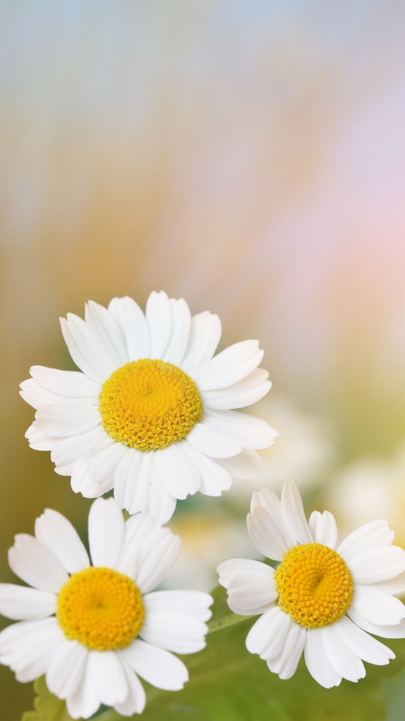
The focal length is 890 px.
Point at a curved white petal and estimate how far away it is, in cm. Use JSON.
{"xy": [176, 620], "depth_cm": 7.3}
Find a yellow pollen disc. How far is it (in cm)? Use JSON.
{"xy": [149, 404], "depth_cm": 8.7}
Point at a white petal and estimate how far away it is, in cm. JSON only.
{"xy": [47, 396], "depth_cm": 8.7}
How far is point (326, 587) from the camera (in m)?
0.08
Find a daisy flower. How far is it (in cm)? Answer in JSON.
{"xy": [150, 406], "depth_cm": 8.7}
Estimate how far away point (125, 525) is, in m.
0.07
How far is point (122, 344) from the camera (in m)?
0.09
